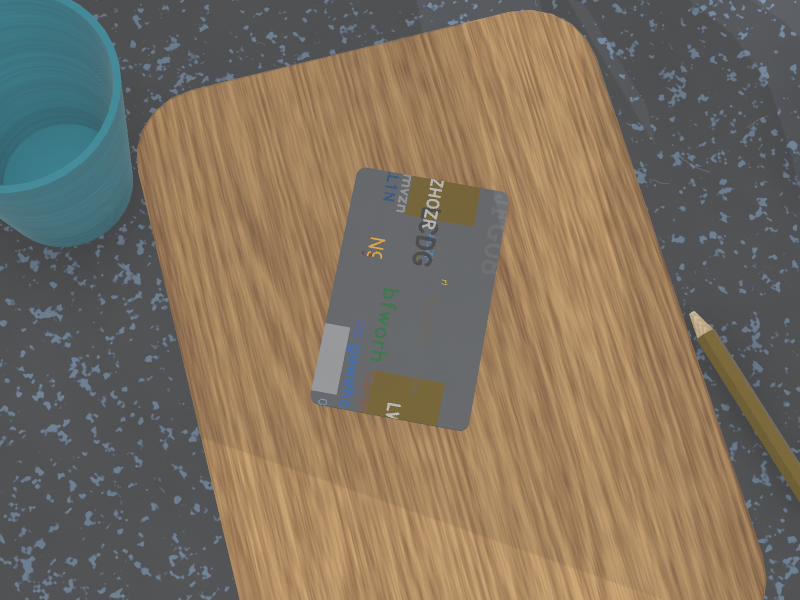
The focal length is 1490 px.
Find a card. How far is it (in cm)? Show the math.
Position in the image: (411, 299)
Opposite edges: (388, 417), (432, 179)
Span in pixels = √((432 - 388)² + (417 - 179)²) = 242 px
Physical span ≈ 8.6 cm
Distance = focal length · physical span / span in pixels = 1490 · 8.6 / 242 = 53.0 cm
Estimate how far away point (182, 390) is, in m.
0.650
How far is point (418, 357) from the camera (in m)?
0.503
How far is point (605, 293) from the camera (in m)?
0.511
